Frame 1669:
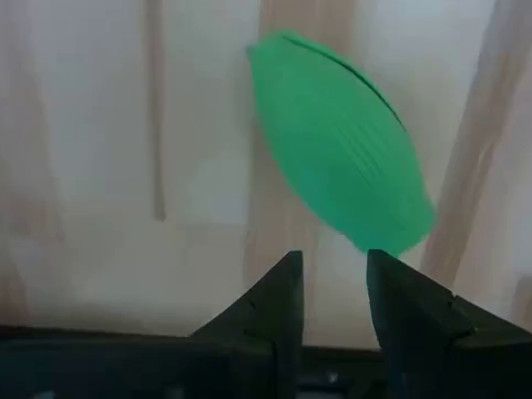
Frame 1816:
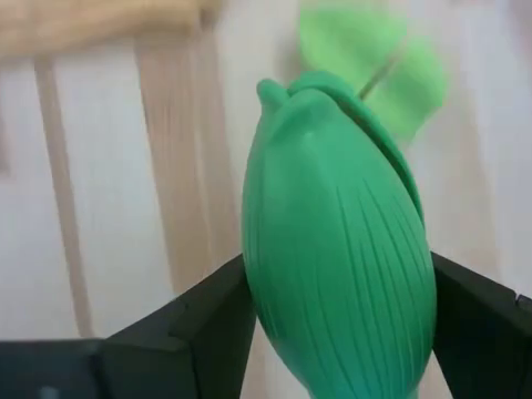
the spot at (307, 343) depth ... 75 mm
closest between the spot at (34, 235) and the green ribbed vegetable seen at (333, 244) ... the green ribbed vegetable seen at (333, 244)
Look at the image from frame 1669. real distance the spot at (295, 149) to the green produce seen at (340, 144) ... 15 mm
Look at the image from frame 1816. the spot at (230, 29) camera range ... 183 mm
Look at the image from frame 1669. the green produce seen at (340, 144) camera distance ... 117 mm
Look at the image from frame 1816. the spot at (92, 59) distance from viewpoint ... 177 mm
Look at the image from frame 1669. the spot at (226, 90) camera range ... 151 mm
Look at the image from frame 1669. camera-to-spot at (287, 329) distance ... 69 mm
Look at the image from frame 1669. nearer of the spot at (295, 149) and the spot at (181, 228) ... the spot at (295, 149)
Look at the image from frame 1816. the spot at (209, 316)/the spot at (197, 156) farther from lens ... the spot at (197, 156)
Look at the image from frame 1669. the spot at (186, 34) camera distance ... 144 mm
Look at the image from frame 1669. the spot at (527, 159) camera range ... 151 mm
